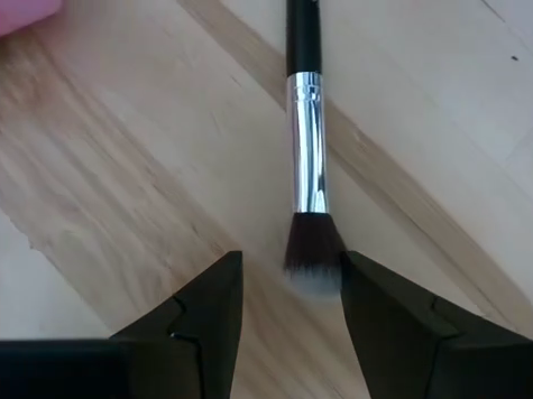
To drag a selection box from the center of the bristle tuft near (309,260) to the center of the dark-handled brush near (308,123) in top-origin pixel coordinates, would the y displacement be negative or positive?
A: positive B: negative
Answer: B
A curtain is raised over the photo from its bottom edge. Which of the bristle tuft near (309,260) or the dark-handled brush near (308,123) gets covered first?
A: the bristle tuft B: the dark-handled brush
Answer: A
